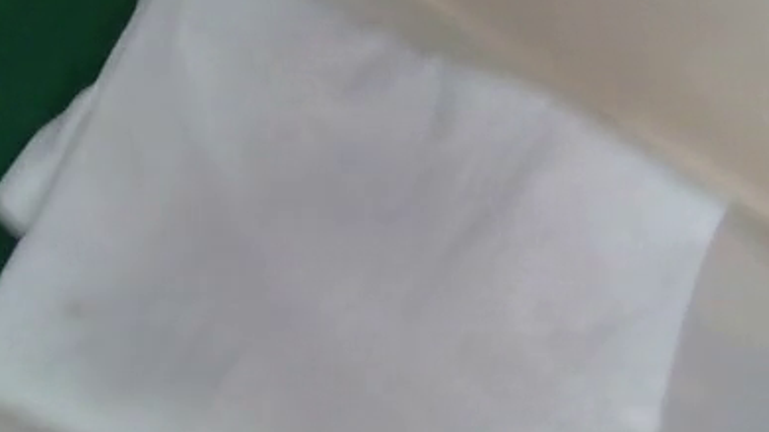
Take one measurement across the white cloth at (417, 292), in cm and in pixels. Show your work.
Actual size ≈ 27.2 cm
Endpoints: (71, 153), (663, 392)
Size in the image = sqrt((663 - 71)^2 + (392 - 153)^2) = 638 px
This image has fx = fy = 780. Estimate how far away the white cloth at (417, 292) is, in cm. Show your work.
Depth = focal length * actual size / size in the image = 780 * 27.2 / 638 = 33.3 cm
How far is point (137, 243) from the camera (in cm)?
29.2
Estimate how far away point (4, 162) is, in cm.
30.8
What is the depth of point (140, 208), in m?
0.298
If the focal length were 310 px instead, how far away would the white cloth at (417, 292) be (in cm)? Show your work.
Depth = focal length * actual size / size in the image = 310 * 27.2 / 638 = 13.2 cm
